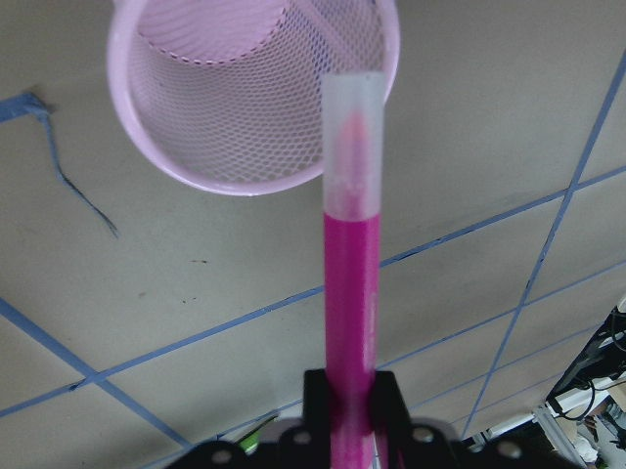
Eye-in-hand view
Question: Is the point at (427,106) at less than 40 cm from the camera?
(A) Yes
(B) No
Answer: (A)

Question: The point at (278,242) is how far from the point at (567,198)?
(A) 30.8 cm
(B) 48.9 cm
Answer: (A)

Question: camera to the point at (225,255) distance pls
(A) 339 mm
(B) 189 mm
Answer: (A)

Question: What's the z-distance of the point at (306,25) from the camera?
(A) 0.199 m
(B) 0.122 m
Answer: (A)

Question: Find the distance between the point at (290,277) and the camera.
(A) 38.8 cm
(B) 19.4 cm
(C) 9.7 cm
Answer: (A)

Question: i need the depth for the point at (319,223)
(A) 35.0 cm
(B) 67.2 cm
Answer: (A)

